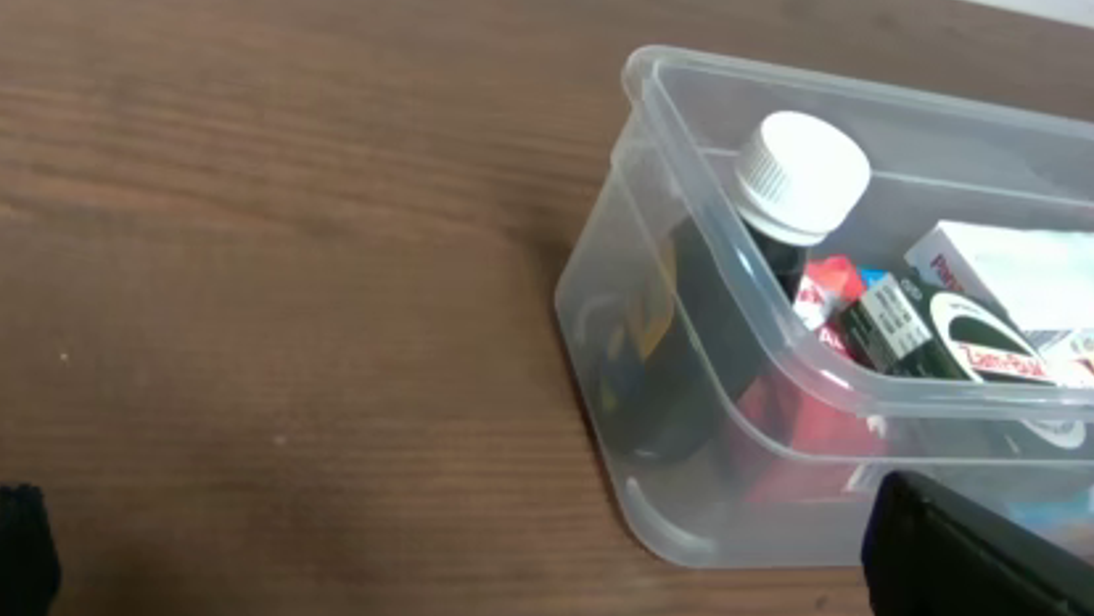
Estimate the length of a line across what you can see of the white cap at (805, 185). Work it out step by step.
Actual span ≈ 3.0 cm
Endpoints: (746, 145), (847, 213)
Span in the image = √((847 - 746)² + (213 - 145)²) = 122 px
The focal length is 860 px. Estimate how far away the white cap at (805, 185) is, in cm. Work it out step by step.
Depth = focal length × actual span / span in the image = 860 × 3.0 / 122 = 21.1 cm
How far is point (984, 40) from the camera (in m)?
0.67
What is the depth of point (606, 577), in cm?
23.8
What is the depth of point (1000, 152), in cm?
31.8
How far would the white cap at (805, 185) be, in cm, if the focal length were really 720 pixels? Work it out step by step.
Depth = focal length × actual span / span in the image = 720 × 3.0 / 122 = 17.7 cm
